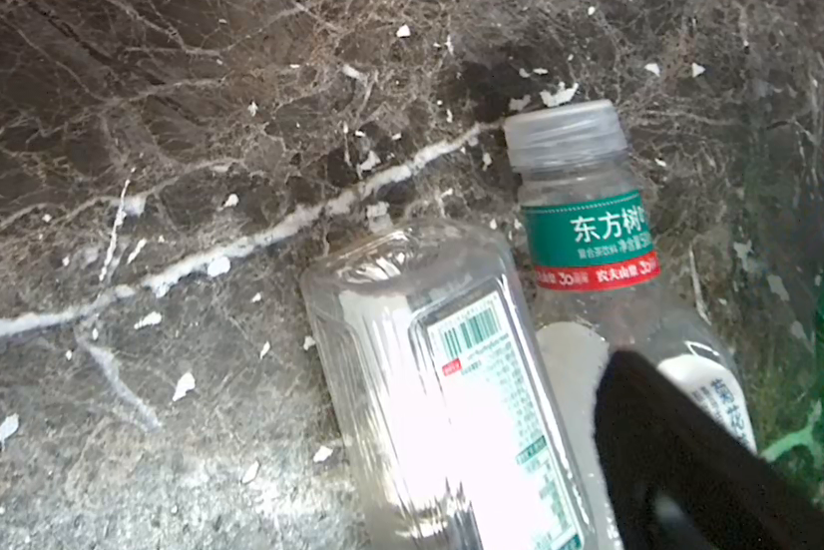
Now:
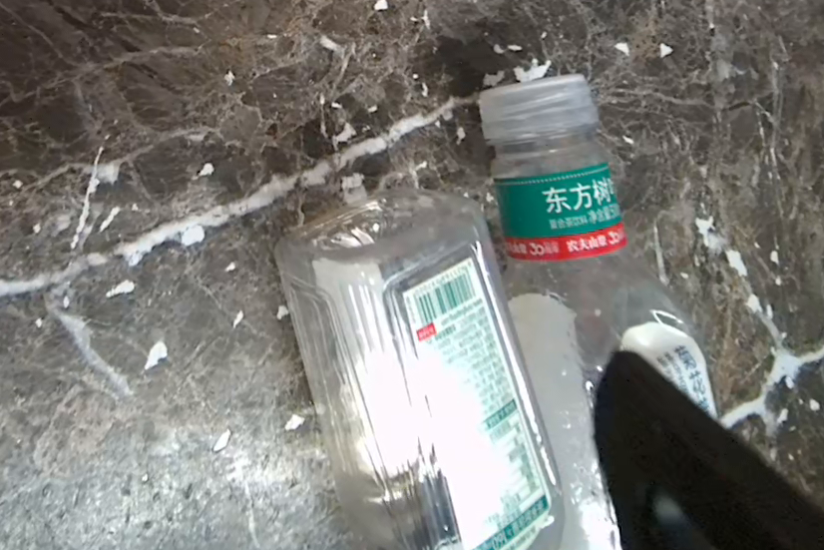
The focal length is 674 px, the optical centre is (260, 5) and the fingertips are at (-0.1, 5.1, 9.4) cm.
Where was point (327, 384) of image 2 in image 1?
[355, 416]
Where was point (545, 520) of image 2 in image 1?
out of view
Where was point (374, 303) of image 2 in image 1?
[398, 338]
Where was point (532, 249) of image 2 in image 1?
[561, 278]
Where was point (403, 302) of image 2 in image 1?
[428, 336]
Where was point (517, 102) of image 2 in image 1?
[543, 129]
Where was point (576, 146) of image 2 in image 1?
[604, 173]
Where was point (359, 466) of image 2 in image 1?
[387, 499]
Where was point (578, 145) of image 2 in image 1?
[606, 172]
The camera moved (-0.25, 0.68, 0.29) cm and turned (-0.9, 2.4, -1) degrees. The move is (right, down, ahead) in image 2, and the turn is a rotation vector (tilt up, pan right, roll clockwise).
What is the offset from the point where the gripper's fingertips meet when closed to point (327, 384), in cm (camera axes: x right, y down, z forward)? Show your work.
Same point in image 1: (355, 416)
Lens distortion: small, but non-square pixels can throw off triangulation
Estimated depth ≈ 21.2 cm
Right of the camera ≈ 2.1 cm
Down from the camera ≈ 11.2 cm
Offset = (right, down, depth) - fingertips = (2.1, 11.2, 21.2) - (-0.1, 5.1, 9.4) = (2.2, 6.1, 11.8) cm
Is that point where the fingertips would close? no
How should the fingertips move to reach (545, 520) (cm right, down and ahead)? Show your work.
Same point in image 1: out of view, so can't triangulate
Estimated depth ≈ 19.4 cm
Right of the camera ≈ 8.3 cm
Down from the camera ≈ 13.9 cm
Offset = (right, down, depth) - fingertips = (8.3, 13.9, 19.4) - (-0.1, 5.1, 9.4) = (8.4, 8.8, 10.0) cm
Is that point where the fingertips would close? no
